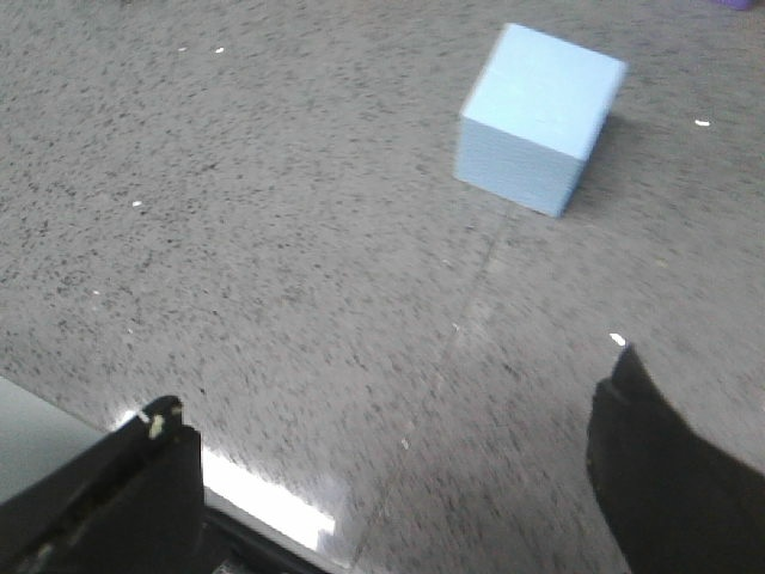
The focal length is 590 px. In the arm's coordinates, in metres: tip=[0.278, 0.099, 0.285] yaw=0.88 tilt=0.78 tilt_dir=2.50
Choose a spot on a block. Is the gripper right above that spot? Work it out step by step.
Block: pixel (538, 104)
Spot straight below the gripper: (412, 495)
Offset right in the picture ~ 0.067 m
Offset up in the picture ~ 0.168 m
Picture right, in the arm's axes = (cos(yaw), sin(yaw)) = (cos(0.88), sin(0.88)) = (0.637, 0.771)
Picture up, in the arm's axes = (-sin(yaw), cos(yaw)) = (-0.771, 0.637)
Move = offset right * picture right + offset up * picture up = 0.067 * (0.637, 0.771) + 0.168 * (-0.771, 0.637) = (-0.087, 0.159) m
Goal = tip + move = (0.278, 0.099) + (-0.087, 0.159) = (0.191, 0.258) m
Distance to move = sqrt((-0.087)**2 + 0.159**2) = 0.181 m
Lined up (within 0.02 m)? 0.181 >= 0.02, so no
